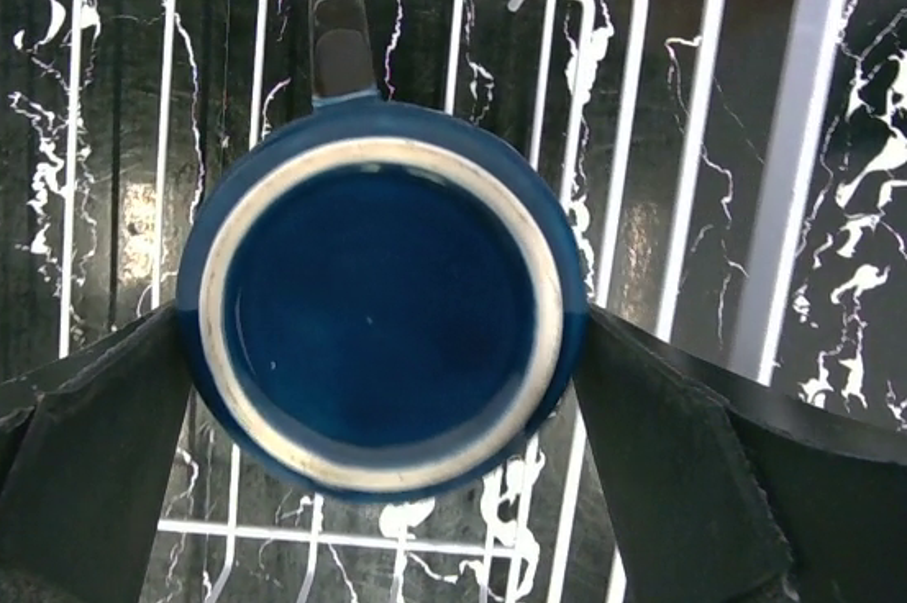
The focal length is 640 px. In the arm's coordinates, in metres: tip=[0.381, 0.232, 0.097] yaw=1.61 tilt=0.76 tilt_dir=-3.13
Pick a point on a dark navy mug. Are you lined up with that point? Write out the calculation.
Dark navy mug: at (384, 294)
Where the gripper would land if it went straight down: (380, 319)
Gap right in the picture ≈ 0.001 m
Gap up in the picture ≈ 0.010 m
Picture right, in the arm's axes = (cos(yaw), sin(yaw)) = (cos(1.61), sin(1.61)) = (-0.039, 0.999)
Picture up, in the arm's axes = (-sin(yaw), cos(yaw)) = (-0.999, -0.039)
Move = gap right × picture right + gap up × picture up = 0.001 × (-0.039, 0.999) + 0.010 × (-0.999, -0.039) = (-0.010, 0.001) m
New position = tip + move = (0.381, 0.232) + (-0.010, 0.001) = (0.371, 0.233) m
Distance to move = √((-0.010)² + 0.001²) = 0.010 m
Lined up (within 0.02 m)? 0.010 < 0.02, so yes
